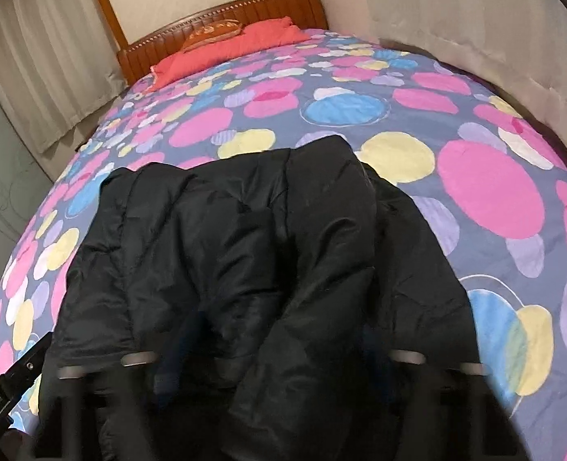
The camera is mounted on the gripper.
**Work out how far the spot at pixel (267, 32) is from the camera's viewpoint. Use centimetres. Answer in a sentence.**
I'd say 103.1 cm.

**Determine whether the spot at pixel (300, 60) is positioned farther from the camera than the spot at pixel (388, 68).**
yep

**Does the spot at pixel (206, 89) appear deeper in the image than the spot at pixel (329, 96)?**
yep

**Which is farther out, the spot at pixel (130, 87) or the spot at pixel (328, 50)? Answer in a sentence.**
My answer is the spot at pixel (130, 87).

